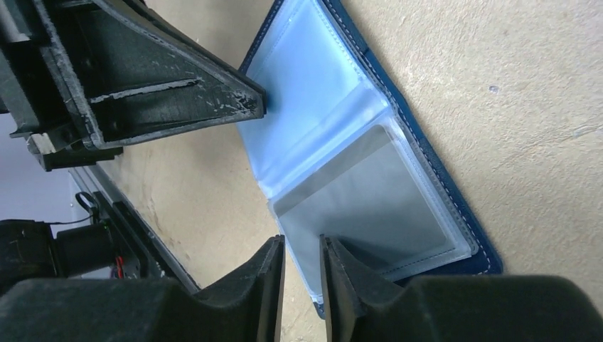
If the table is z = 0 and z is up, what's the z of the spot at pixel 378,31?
Its height is 0.000 m.
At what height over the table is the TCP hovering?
I'd estimate 0.023 m.
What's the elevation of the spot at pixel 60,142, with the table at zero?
Its height is 0.100 m.
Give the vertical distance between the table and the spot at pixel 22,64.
Its height is 0.107 m.
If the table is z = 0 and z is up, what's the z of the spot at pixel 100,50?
Its height is 0.080 m.
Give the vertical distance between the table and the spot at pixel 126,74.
Its height is 0.071 m.
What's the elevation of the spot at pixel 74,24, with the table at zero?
It's 0.088 m up.
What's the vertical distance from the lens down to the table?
The camera is at 0.124 m.
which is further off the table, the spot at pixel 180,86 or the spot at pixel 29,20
The spot at pixel 29,20 is higher.
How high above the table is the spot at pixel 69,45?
It's 0.092 m up.
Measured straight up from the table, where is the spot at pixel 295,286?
Its height is 0.000 m.
